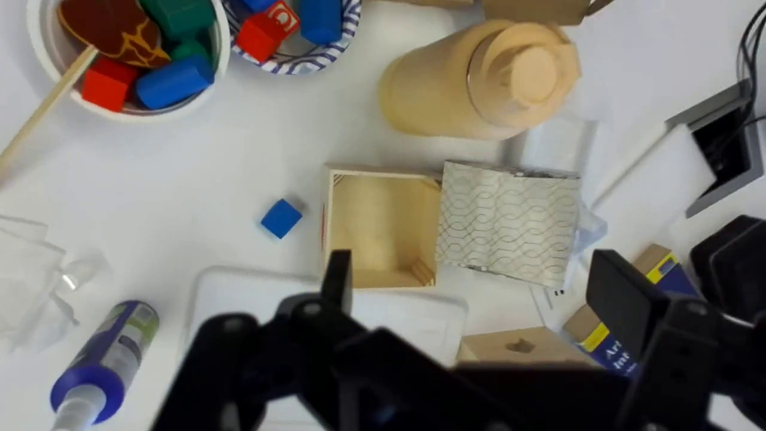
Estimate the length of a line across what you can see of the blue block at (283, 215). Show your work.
Actual span ≈ 3.6 cm
Opposite edges: (270, 231), (291, 206)
Apparent span = √((291 - 270)² + (231 - 206)²) = 33 px
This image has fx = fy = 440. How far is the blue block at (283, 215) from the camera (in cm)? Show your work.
Depth = focal length · actual span / apparent span = 440 · 3.6 / 33 = 48.0 cm
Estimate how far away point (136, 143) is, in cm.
44.6
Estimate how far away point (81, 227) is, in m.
0.45
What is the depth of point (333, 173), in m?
0.44
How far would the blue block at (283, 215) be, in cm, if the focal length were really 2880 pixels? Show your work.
Depth = focal length · actual span / apparent span = 2880 · 3.6 / 33 = 314.2 cm
